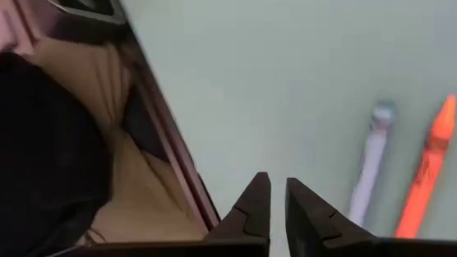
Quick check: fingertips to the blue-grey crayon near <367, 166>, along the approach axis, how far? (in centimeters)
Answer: 3.3 centimeters
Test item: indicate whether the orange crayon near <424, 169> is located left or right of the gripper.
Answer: Right
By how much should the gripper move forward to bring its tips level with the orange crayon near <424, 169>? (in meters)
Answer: 0.021 meters
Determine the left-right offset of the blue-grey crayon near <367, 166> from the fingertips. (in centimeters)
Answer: Right 5.0 centimeters
